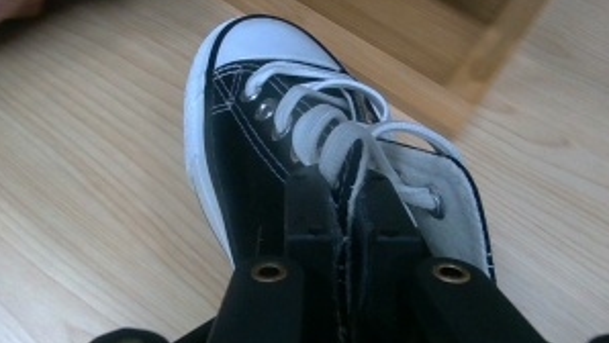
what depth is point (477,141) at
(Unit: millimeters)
239
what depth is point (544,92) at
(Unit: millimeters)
256
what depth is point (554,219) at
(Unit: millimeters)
223
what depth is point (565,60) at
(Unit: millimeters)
267
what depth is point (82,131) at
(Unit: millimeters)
226
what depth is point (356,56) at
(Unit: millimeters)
248
